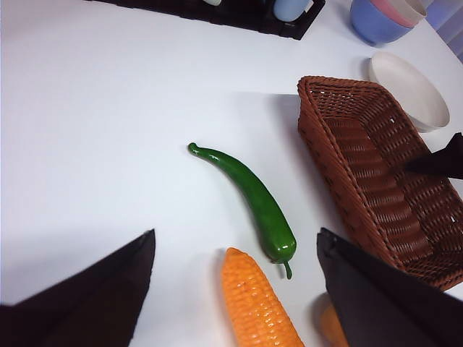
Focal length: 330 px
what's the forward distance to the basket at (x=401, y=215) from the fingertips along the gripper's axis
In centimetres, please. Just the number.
29

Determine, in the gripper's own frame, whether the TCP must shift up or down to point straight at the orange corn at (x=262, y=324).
down

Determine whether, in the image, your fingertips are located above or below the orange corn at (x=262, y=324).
above

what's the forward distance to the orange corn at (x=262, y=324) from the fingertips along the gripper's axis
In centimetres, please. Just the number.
8

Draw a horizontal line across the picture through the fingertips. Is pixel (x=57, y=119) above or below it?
above

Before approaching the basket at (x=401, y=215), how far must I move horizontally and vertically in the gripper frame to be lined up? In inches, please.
right: 9; down: 5

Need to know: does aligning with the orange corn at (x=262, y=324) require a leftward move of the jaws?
no

